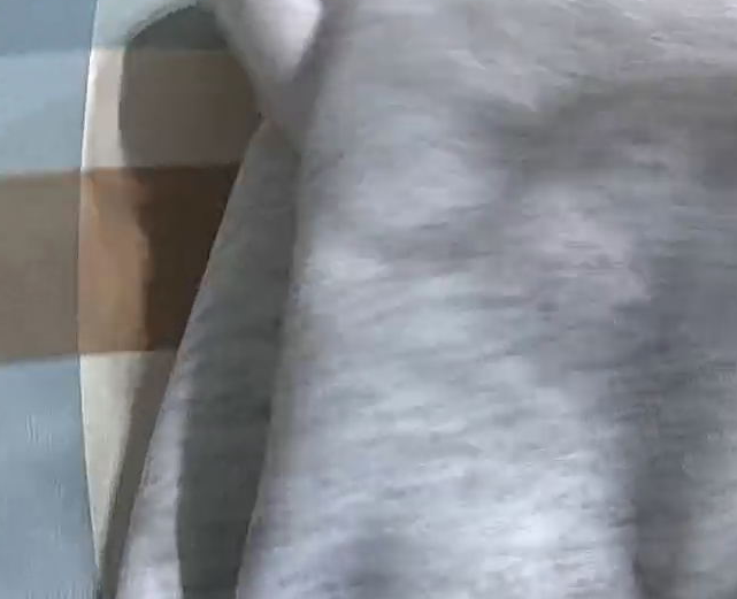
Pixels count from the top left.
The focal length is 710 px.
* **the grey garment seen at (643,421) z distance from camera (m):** 0.113
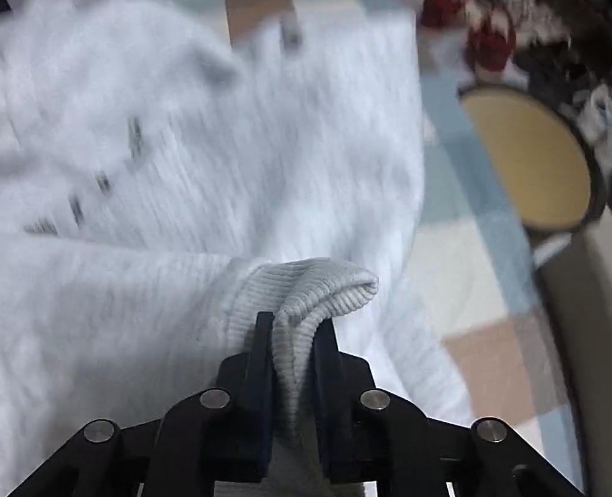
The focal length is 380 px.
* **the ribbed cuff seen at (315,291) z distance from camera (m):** 0.110
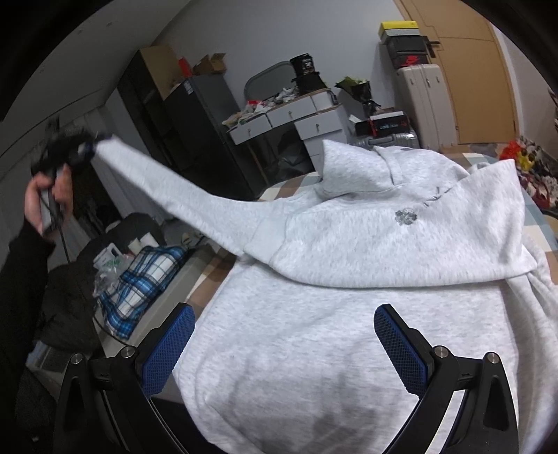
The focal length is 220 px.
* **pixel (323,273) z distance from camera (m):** 0.314
